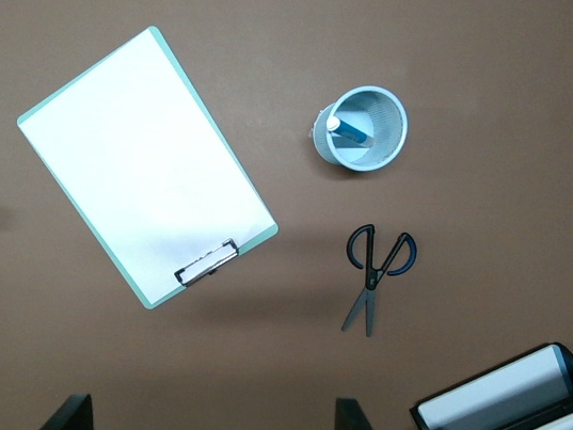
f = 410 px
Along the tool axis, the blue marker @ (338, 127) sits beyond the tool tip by 13 inches.
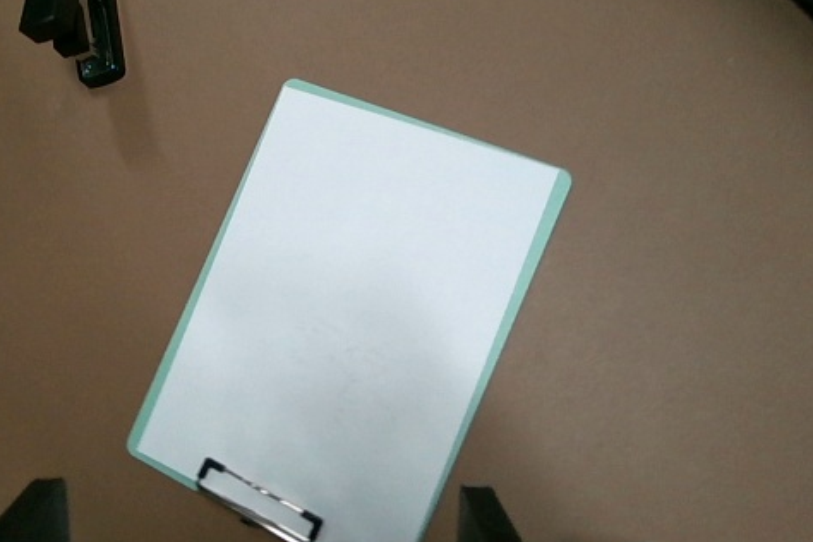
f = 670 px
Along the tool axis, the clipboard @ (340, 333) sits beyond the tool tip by 12 inches.
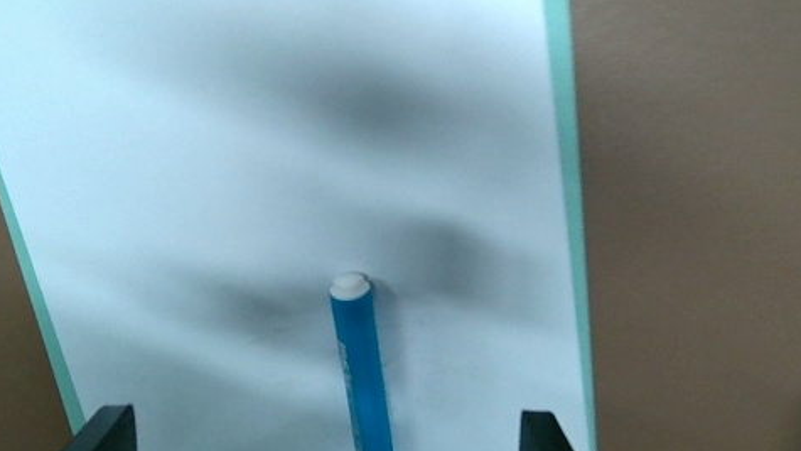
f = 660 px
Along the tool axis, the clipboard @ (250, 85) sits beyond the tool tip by 3 inches.
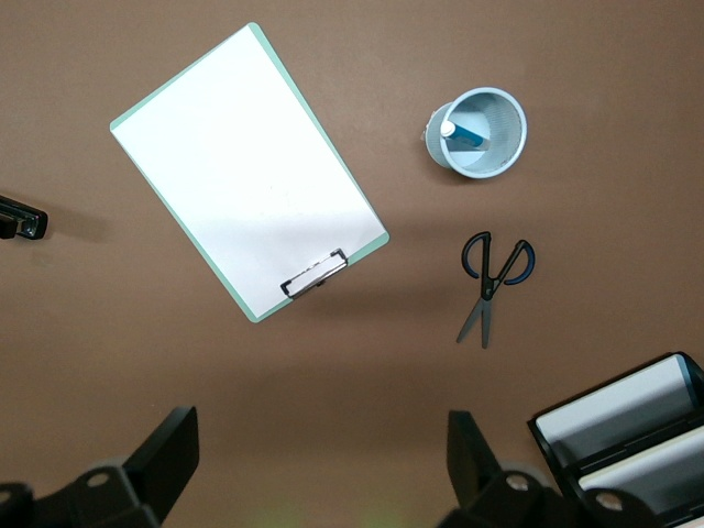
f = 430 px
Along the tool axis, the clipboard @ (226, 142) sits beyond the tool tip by 15 inches.
